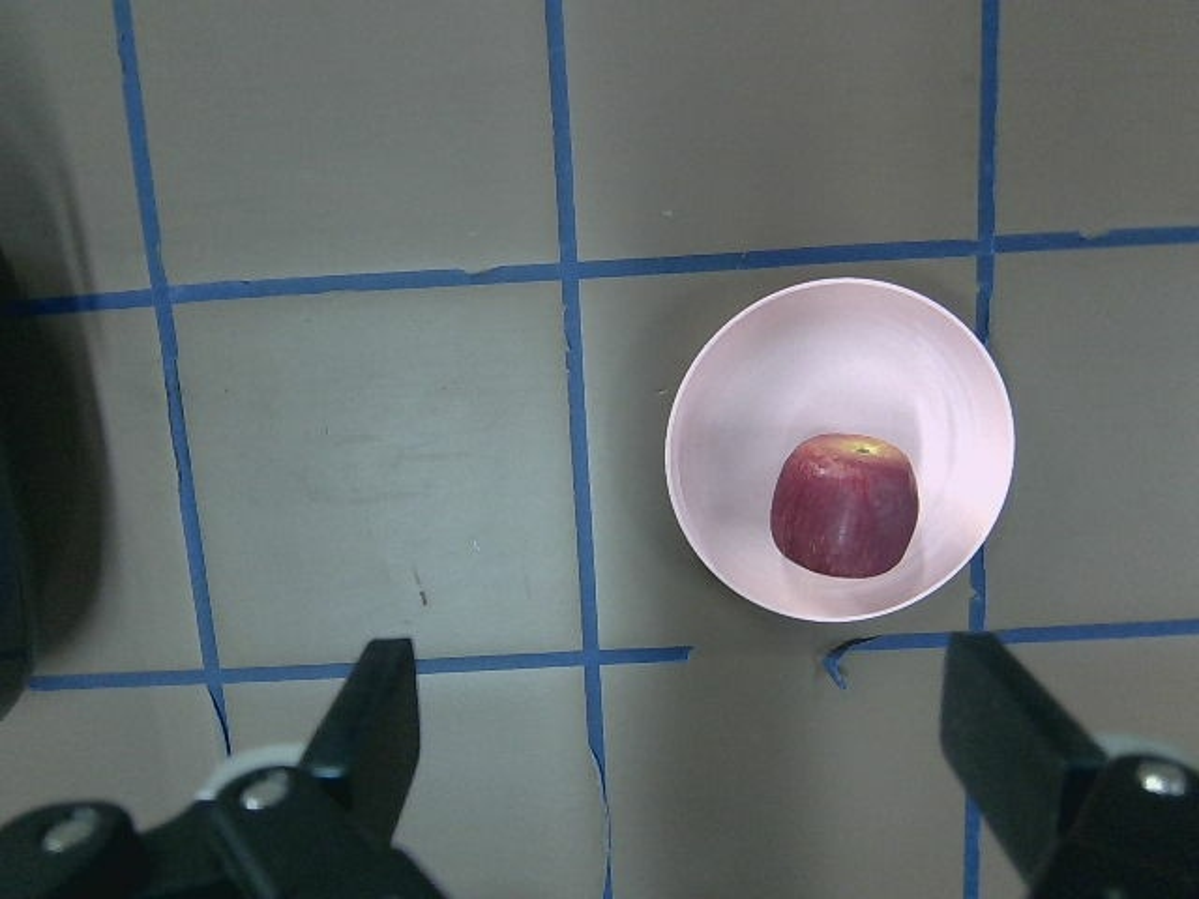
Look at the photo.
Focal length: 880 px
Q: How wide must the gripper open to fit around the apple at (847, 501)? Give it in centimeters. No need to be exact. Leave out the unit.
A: 8
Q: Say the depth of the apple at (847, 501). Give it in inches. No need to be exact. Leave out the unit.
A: 18
